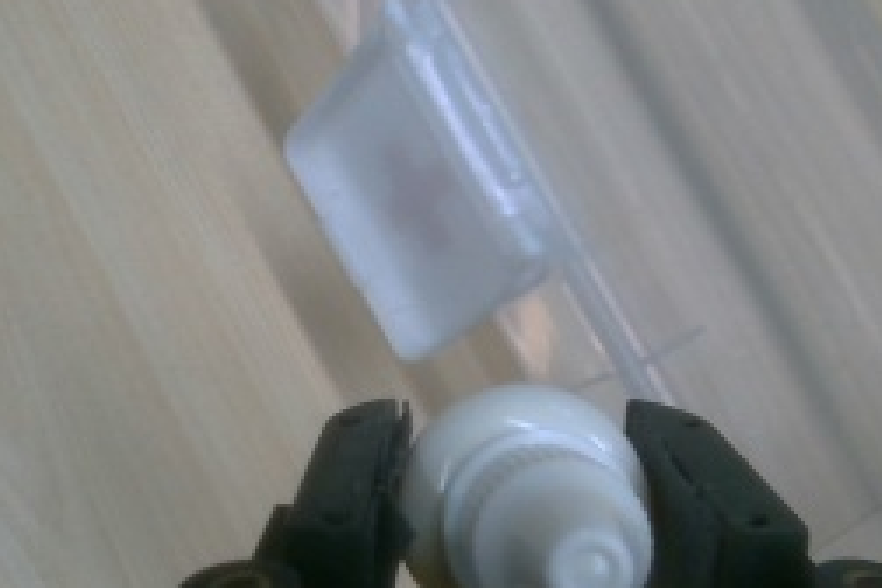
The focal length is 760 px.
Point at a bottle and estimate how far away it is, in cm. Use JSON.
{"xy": [519, 488], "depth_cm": 7.9}
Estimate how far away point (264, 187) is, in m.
0.25
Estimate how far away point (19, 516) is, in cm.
23.3
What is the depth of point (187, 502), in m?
0.24
